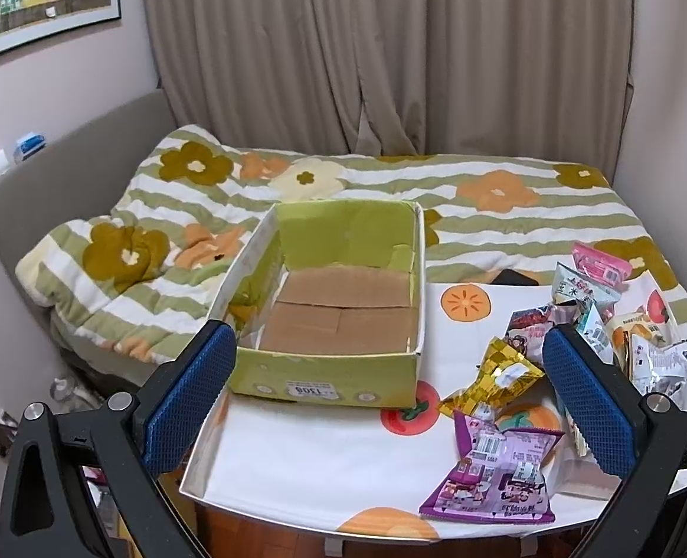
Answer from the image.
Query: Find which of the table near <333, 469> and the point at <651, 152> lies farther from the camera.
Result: the point at <651, 152>
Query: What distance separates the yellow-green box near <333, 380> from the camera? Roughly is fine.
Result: 43 cm
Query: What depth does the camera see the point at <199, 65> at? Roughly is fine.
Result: 149 cm
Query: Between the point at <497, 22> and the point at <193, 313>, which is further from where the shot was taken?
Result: the point at <497, 22>
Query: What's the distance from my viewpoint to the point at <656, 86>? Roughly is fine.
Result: 88 cm
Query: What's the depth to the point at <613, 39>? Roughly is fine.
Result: 98 cm
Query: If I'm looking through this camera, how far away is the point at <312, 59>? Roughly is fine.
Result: 139 cm
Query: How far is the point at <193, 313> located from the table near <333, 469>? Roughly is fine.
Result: 65 cm
